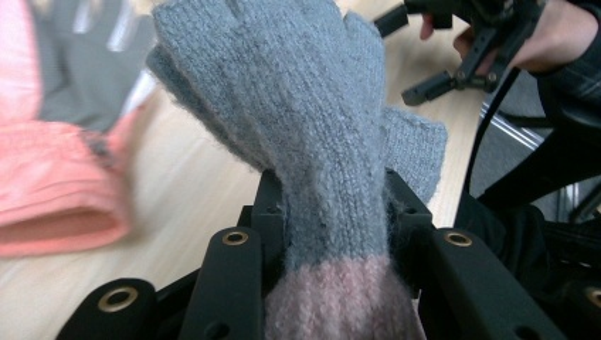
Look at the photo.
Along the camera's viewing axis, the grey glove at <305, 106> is 0.082 m out.
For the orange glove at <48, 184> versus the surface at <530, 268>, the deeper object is the surface at <530, 268>.
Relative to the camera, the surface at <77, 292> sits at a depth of 0.185 m.
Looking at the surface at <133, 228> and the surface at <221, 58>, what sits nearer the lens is the surface at <221, 58>.
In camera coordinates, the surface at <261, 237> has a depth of 0.076 m.
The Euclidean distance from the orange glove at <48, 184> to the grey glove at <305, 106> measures 0.159 m.
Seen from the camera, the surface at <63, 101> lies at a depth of 0.189 m.
